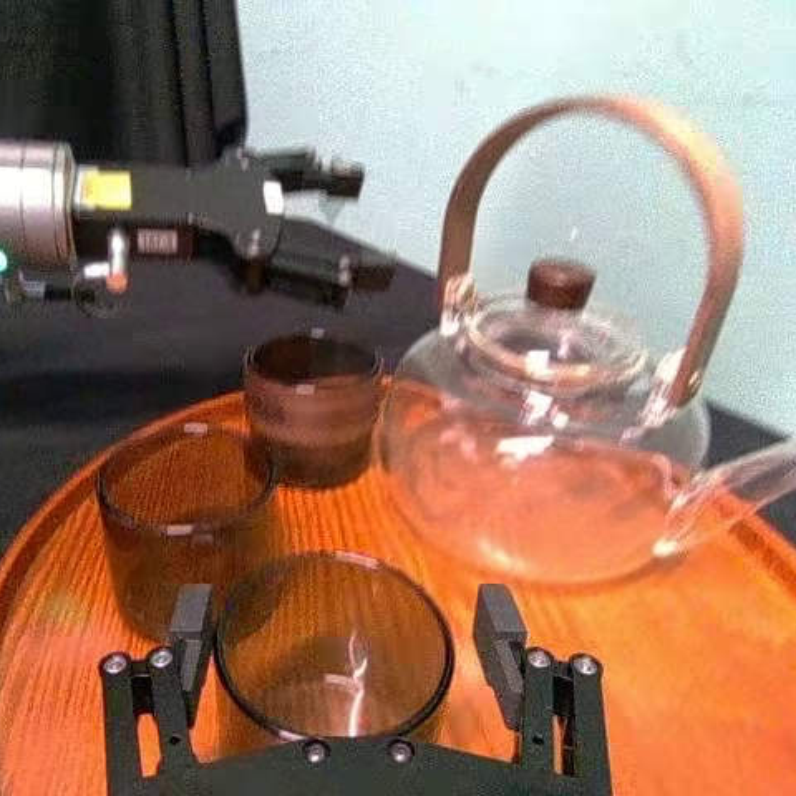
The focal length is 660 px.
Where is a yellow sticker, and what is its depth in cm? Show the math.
Location: (106, 189)
Edge pixels: (82, 190), (130, 190)
Size in pixels = 130 - 82 = 48 px
True size: about 2.1 cm
Distance from the camera = focal length * true size / size in pixels = 660 * 2.1 / 48 = 28.9 cm
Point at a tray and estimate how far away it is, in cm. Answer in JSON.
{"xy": [722, 647], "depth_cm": 25.0}
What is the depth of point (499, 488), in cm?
26.0
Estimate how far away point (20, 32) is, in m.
0.80
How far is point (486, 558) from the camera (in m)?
0.27
